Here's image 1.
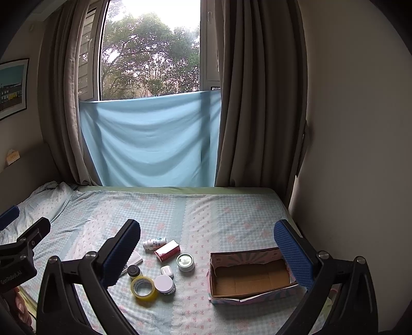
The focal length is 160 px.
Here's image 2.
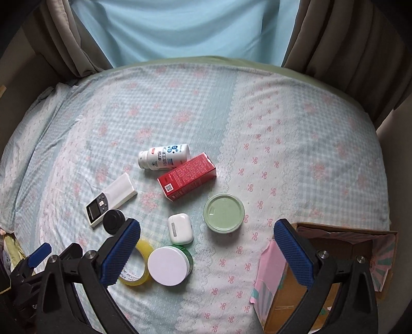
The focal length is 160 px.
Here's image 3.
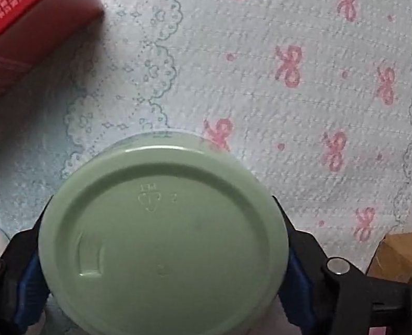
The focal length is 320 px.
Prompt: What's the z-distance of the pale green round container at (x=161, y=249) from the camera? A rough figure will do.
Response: 8cm.

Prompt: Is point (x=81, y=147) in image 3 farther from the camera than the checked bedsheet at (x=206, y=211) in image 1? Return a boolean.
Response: False

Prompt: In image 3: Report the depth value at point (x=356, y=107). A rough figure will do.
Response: 12cm.

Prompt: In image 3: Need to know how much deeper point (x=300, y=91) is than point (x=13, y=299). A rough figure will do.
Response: 5cm.

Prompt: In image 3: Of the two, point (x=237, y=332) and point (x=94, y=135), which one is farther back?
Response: Point (x=94, y=135).

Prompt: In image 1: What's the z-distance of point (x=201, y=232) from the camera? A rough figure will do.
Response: 73cm.

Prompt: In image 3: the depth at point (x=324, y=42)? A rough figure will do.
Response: 11cm.

